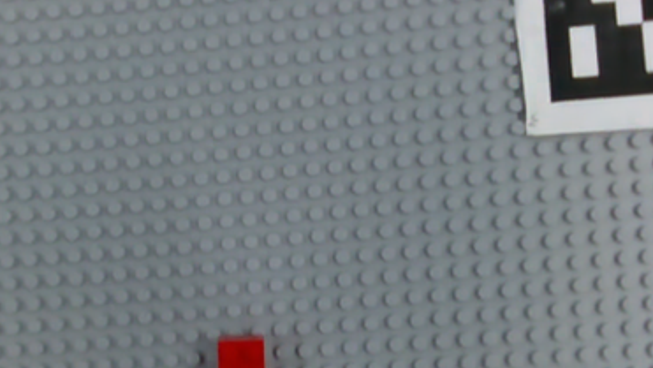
[request] Could you estimate how far the point at column 287, row 147 is from the camera?
[reply] 282 mm
[request] In this photo, does the point at column 178, row 340 lie less than 120 mm from the point the shot was taken from?
[reply] nope
[request] does the point at column 396, row 326 exceed 200 mm in distance from the camera
[reply] yep
[request] Find the distance between the point at column 27, row 217 and the camera.
[reply] 276 mm
[request] What is the distance between the camera and the point at column 370, row 48?
[reply] 285 mm
[request] How far does the point at column 541, row 173 sit from the point at column 629, row 333?
[reply] 62 mm
